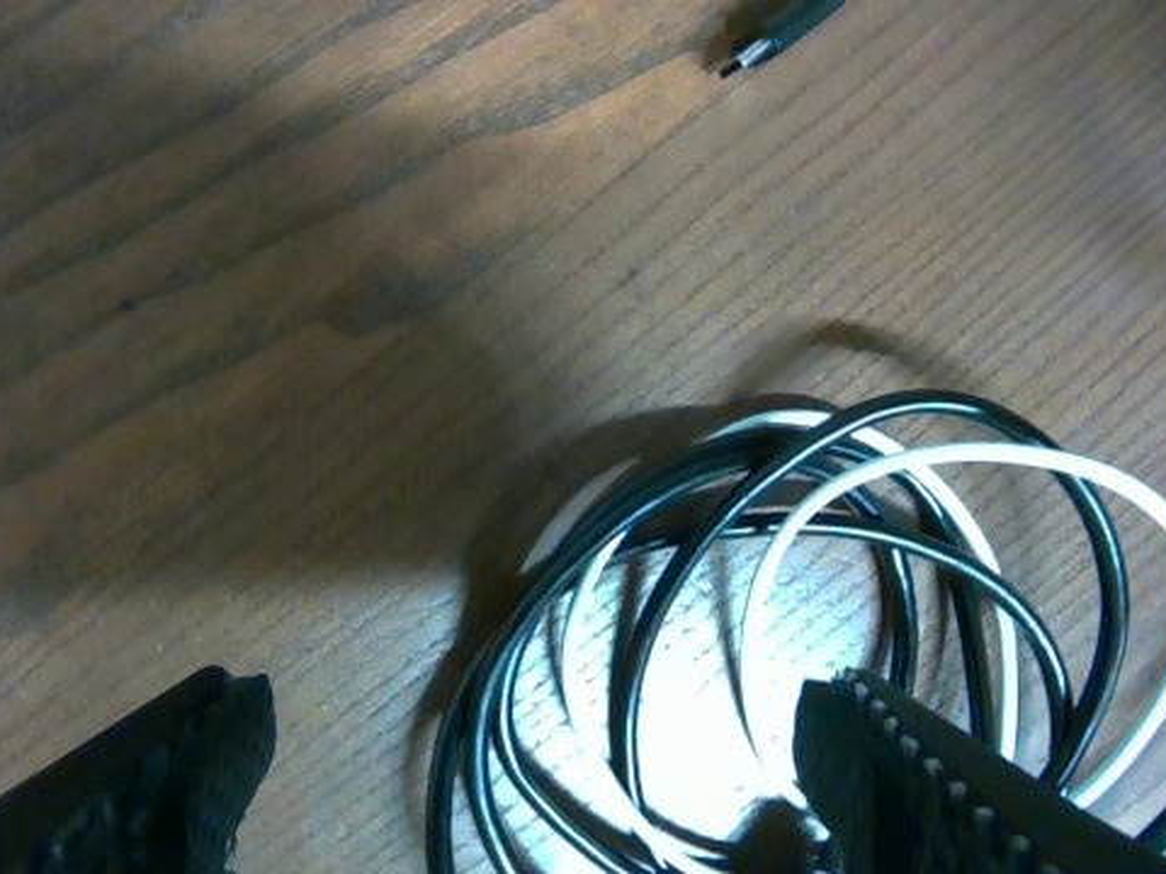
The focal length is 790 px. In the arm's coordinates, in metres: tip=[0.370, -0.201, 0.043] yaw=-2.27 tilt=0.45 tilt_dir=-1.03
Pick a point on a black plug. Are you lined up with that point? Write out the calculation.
Black plug: at (768, 37)
Going straight down, the gripper lands at: (493, 616)
Offset right in the picture: about 0.049 m
Offset up in the picture: about 0.106 m
Picture right, in the arm's axes = (cos(yaw), sin(yaw)) = (cos(-2.27), sin(-2.27)) = (-0.644, -0.765)
Picture up, in the arm's axes = (-sin(yaw), cos(yaw)) = (0.765, -0.644)
Move = offset right * picture right + offset up * picture up = 0.049 * (-0.644, -0.765) + 0.106 * (0.765, -0.644) = (0.050, -0.106) m
New position = tip + move = (0.370, -0.201) + (0.050, -0.106) = (0.420, -0.307) m
Length of the move = sqrt(0.050^2 + (-0.106)^2) = 0.117 m
Lined up (within 0.02 m)? 0.117 >= 0.02, so no
